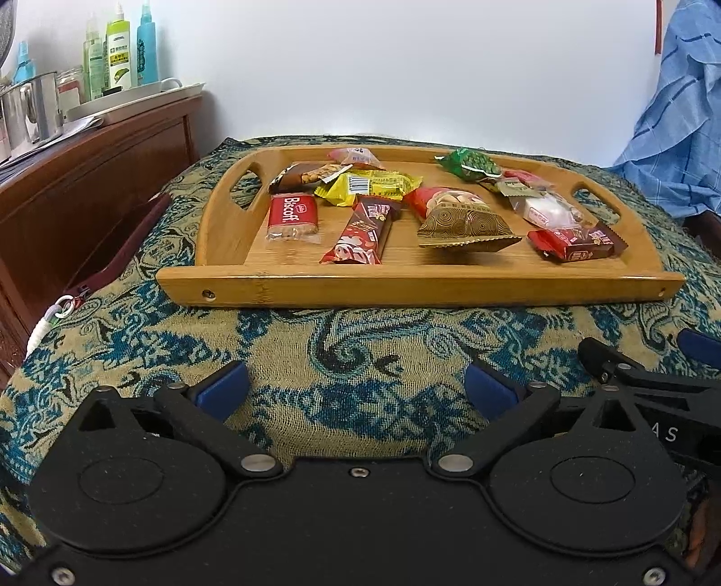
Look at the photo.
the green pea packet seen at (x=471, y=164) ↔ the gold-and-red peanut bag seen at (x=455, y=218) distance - 6.6 inches.
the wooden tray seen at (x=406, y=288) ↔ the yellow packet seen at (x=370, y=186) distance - 5.0 inches.
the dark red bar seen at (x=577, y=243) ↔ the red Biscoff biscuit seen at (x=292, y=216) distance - 8.8 inches.
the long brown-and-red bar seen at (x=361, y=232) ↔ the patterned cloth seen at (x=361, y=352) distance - 3.2 inches.
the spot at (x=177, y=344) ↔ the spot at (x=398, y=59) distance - 24.8 inches.
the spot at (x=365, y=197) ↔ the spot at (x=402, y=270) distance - 4.2 inches.
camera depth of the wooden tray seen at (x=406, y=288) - 7.2 inches.
